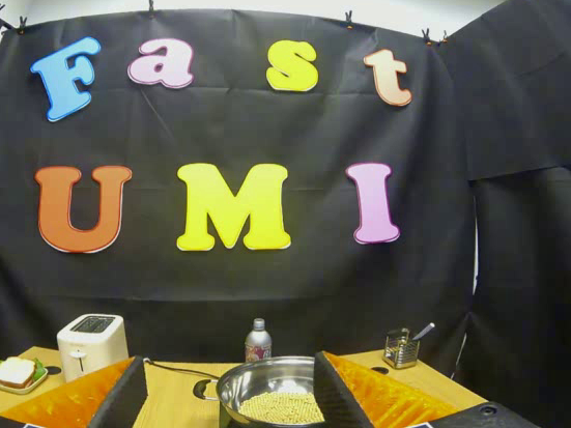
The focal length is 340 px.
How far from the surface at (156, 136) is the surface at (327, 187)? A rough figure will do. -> Approx. 57 cm.
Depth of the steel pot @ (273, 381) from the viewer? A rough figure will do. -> Approx. 52 cm.
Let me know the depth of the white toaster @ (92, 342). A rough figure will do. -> Approx. 53 cm.
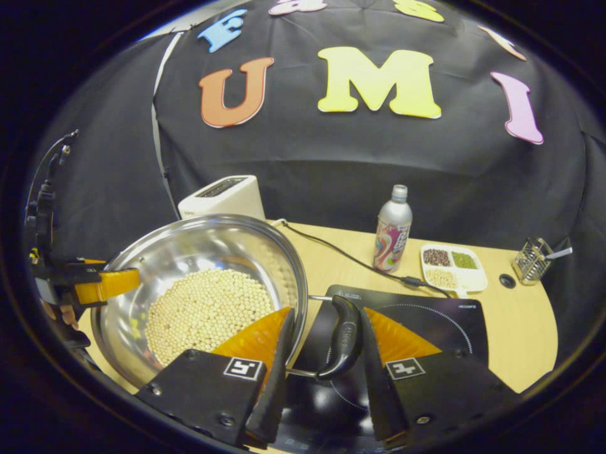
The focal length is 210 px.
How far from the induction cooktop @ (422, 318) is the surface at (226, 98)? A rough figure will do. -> Approx. 91 cm.
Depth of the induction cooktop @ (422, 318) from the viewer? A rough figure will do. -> Approx. 23 cm.
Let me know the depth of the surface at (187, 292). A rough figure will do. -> Approx. 25 cm.
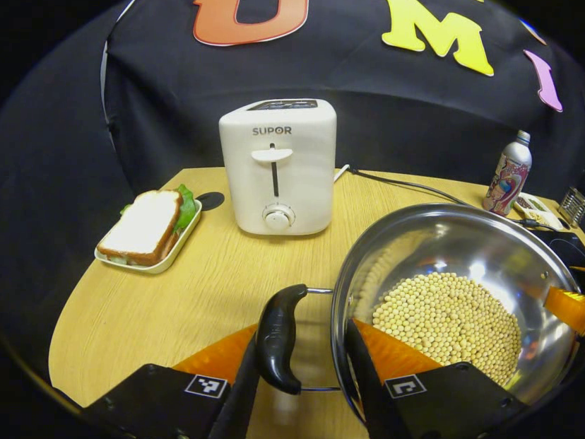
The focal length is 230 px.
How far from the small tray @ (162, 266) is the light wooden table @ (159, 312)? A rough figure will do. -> Approx. 6 cm.
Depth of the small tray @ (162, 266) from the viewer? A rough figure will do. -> Approx. 21 cm.
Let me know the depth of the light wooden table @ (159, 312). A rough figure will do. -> Approx. 17 cm.
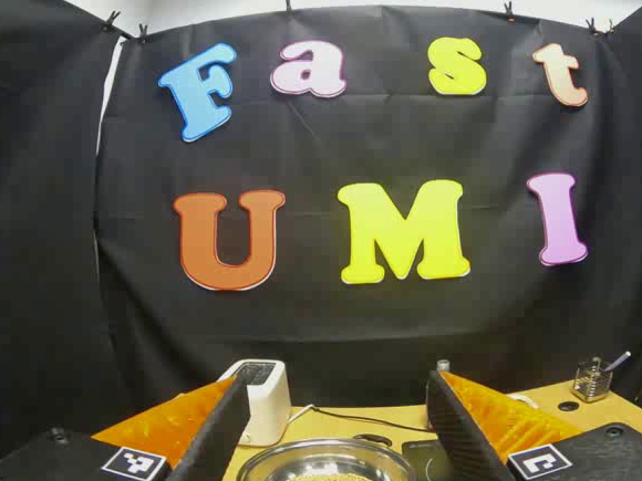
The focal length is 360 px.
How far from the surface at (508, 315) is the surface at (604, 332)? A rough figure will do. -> Approx. 32 cm.
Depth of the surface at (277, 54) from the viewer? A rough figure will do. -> Approx. 95 cm.
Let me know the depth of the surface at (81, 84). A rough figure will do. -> Approx. 80 cm.
